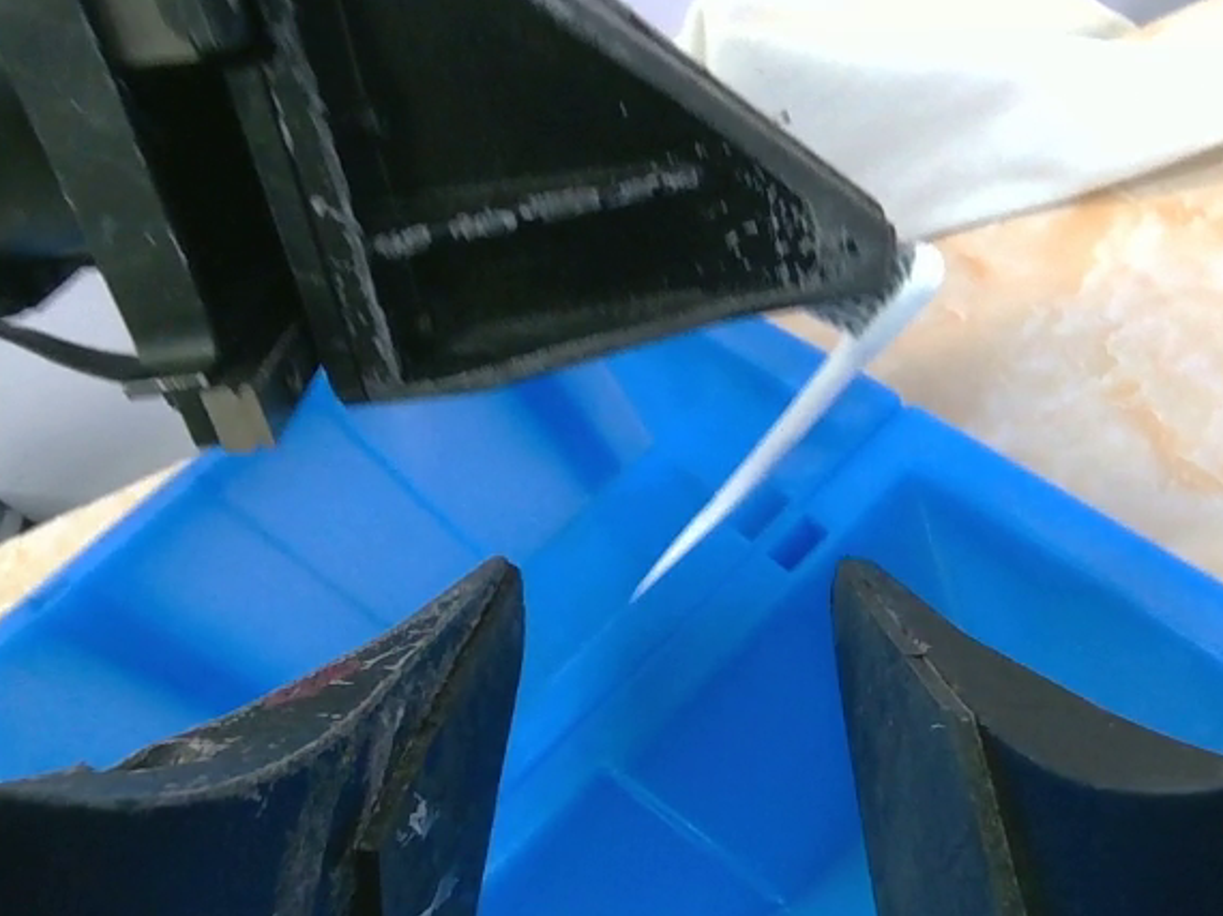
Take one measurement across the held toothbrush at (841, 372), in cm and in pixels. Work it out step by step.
Actual size ~ 6.9 cm
Endpoints: (702, 541), (940, 253)
Apparent size = sqrt((940 - 702)**2 + (541 - 253)**2) = 374 px
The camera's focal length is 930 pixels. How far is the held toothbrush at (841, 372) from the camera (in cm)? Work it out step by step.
Depth = focal length * actual size / apparent size = 930 * 6.9 / 374 = 17.2 cm
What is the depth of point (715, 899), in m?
0.21
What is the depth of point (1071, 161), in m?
0.33
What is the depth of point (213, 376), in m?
0.11
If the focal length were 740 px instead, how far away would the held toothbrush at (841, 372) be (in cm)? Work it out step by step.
Depth = focal length * actual size / apparent size = 740 * 6.9 / 374 = 13.7 cm
